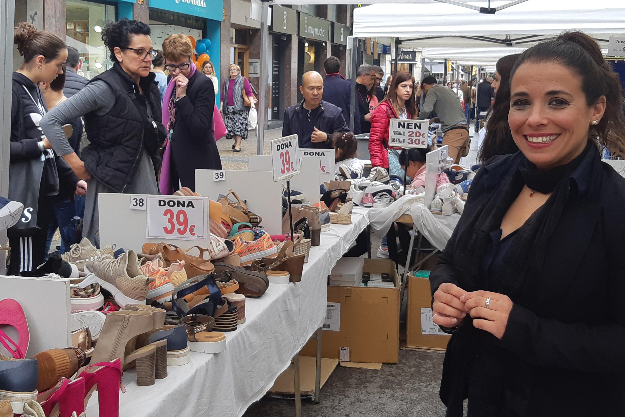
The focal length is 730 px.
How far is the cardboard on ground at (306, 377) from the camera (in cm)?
419.9
